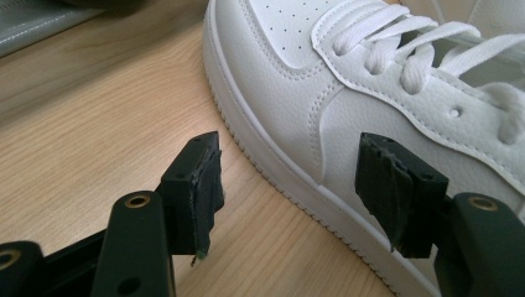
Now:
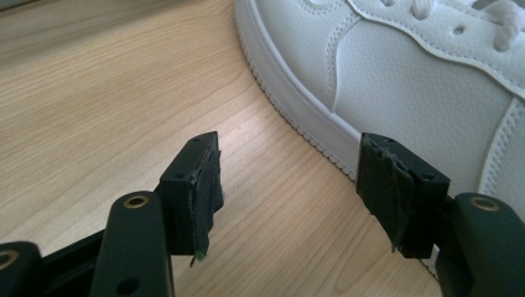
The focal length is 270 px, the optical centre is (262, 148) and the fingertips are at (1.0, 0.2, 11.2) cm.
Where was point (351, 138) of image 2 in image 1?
[343, 212]
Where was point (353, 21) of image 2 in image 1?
[336, 90]
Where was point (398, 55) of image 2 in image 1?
[389, 131]
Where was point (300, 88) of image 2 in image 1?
[282, 157]
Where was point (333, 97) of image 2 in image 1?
[320, 171]
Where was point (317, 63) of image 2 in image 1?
[299, 135]
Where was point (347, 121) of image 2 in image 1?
[336, 194]
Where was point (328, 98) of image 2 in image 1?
[314, 171]
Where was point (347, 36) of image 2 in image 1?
[330, 106]
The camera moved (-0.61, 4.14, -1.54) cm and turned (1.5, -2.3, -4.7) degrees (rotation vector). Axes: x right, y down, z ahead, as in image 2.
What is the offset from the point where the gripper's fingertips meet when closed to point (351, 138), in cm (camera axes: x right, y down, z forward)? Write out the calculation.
In image 1: (343, 212)
Lens distortion: small
With the camera's turn undone = (343, 212) rotated by (-1.5, 2.3, 4.7) degrees = (350, 227)
Shift in y = 227 - 138 = 89 px
Pixels from centre = 227 - 148 = 79 px
Depth = (focal length · move down - pixels from centre · move ahead) / shift = (270 · 4.14 - 79 · (-1.54)) / 89 = (1117.8 - (-121.66)) / 89 = 1239.46 / 89 = 13.9 cm
Right of the camera = (x - centre x) · depth / focal length = (351 - 262) · 13.9 / 270 = 4.6 cm
Down from the camera = (y - centre y) · depth / focal length = (138 - 148) · 13.9 / 270 = -0.5 cm
From the fingertips = (right, down, depth) - fingertips = (4.6, -0.5, 13.9) - (1.0, 0.2, 11.2) = (3.6, -0.7, 2.7) cm
Is that point where the fingertips would close? no
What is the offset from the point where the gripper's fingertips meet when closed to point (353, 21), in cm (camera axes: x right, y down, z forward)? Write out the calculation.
In image 1: (336, 90)
Lens distortion: small
With the camera's turn undone = (336, 90) rotated by (-1.5, 2.3, 4.7) degrees = (352, 103)
Shift in y = 103 - 21 = 82 px
Pixels from centre = 103 - 148 = -45 px
Depth = (focal length · move down - pixels from centre · move ahead) / shift = (270 · 4.14 - (-45) · (-1.54)) / 82 = (1117.8 - 69.3) / 82 = 1048.5 / 82 = 12.8 cm
Right of the camera = (x - centre x) · depth / focal length = (353 - 262) · 12.8 / 270 = 4.3 cm
Down from the camera = (y - centre y) · depth / focal length = (21 - 148) · 12.8 / 270 = -6.0 cm
From the fingertips = (right, down, depth) - fingertips = (4.3, -6.0, 12.8) - (1.0, 0.2, 11.2) = (3.3, -6.2, 1.6) cm
Is that point where the fingertips would close? no
